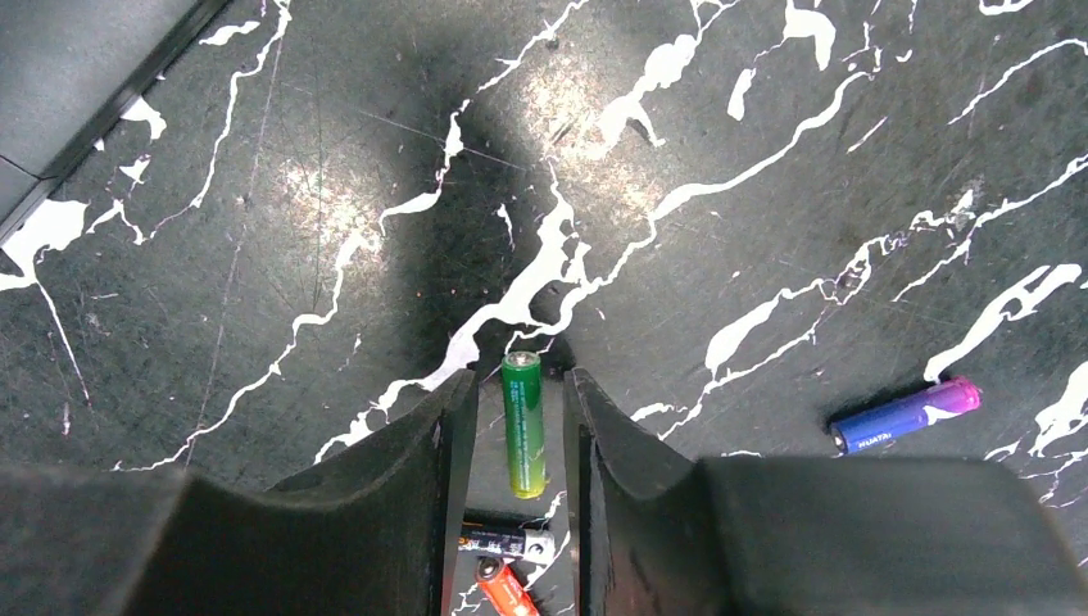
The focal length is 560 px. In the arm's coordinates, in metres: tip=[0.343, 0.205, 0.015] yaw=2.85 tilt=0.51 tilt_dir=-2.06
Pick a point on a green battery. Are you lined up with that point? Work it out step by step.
Green battery: pixel (522, 359)
Where the gripper would land: (515, 379)
Gap right in the image ~ 0.001 m
Gap up in the image ~ 0.006 m
Image right, in the arm's axes = (cos(yaw), sin(yaw)) = (cos(2.85), sin(2.85)) = (-0.958, 0.287)
Image up, in the arm's axes = (-sin(yaw), cos(yaw)) = (-0.287, -0.958)
Move = gap right * image right + gap up * image up = 0.001 * (-0.958, 0.287) + 0.006 * (-0.287, -0.958) = (-0.003, -0.005) m
Target = tip + move = (0.343, 0.205) + (-0.003, -0.005) = (0.340, 0.200) m
Length of the move = sqrt((-0.003)**2 + (-0.005)**2) = 0.006 m
Lined up (within 0.02 m)? 0.006 < 0.02, so yes
